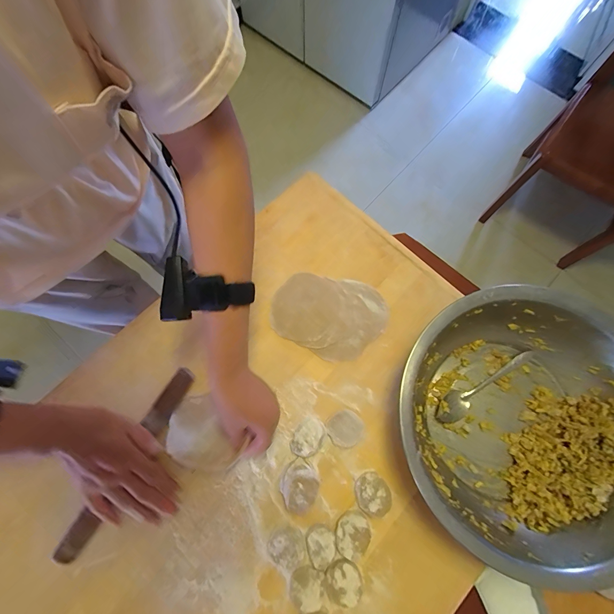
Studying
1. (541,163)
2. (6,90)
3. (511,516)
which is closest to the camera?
(6,90)

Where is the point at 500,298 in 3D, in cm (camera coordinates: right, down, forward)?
(24.3, -1.0, 40.4)

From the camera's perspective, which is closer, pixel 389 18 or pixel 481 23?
pixel 389 18

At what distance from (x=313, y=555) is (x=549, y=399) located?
373 mm

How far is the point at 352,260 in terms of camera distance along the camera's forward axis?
492 millimetres

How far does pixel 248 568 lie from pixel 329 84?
1.631 meters

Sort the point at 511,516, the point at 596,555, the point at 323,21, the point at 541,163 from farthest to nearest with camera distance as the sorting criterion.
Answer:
the point at 323,21 → the point at 541,163 → the point at 511,516 → the point at 596,555

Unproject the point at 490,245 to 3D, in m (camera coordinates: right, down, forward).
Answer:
(0.775, -0.261, 1.361)

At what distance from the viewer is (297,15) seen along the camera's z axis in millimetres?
1258

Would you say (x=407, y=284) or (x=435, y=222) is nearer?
(x=407, y=284)

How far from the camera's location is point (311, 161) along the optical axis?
1.626 m

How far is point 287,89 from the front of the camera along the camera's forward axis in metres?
1.490

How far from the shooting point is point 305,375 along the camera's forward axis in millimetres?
453

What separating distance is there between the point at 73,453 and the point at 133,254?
45.8cm

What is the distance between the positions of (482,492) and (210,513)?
1.141ft

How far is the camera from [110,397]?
42.6cm

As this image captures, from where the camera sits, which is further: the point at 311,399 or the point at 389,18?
the point at 389,18

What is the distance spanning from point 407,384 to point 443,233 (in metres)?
1.265

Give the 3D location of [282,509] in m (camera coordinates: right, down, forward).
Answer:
(-0.030, 0.253, 0.402)

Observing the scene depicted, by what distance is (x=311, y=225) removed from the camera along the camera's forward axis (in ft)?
1.668

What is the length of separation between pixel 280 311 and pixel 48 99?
0.332 m

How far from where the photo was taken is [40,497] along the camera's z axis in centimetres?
43.1

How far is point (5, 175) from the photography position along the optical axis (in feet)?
0.696
